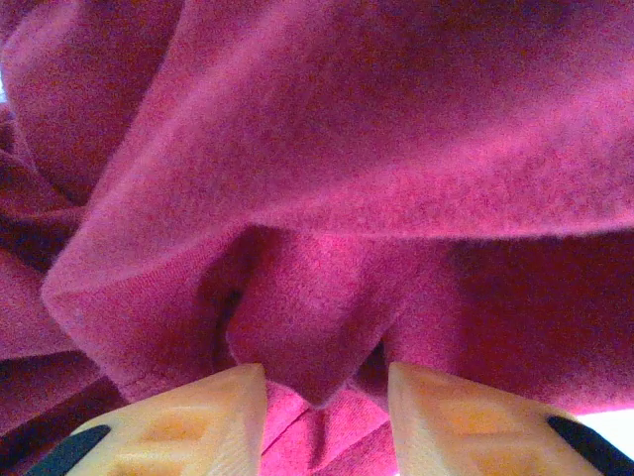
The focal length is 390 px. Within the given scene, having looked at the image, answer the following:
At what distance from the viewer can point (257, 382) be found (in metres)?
0.082

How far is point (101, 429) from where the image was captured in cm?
6.3

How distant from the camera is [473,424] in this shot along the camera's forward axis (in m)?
0.072

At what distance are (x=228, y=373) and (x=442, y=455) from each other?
0.156 feet

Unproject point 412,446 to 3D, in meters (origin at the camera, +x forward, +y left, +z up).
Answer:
(0.070, -0.017, -0.038)

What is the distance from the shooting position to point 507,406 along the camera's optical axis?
0.068 m

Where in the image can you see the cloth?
(347, 178)

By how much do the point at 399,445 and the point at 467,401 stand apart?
0.063 feet

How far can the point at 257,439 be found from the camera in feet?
0.263

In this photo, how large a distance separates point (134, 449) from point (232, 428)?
1.5 centimetres

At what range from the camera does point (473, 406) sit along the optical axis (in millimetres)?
71

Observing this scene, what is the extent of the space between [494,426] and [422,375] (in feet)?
0.055

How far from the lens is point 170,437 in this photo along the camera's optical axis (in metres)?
0.071

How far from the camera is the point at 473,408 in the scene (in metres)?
0.071

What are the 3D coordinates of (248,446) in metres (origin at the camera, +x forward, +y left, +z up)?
(0.072, 0.014, -0.039)
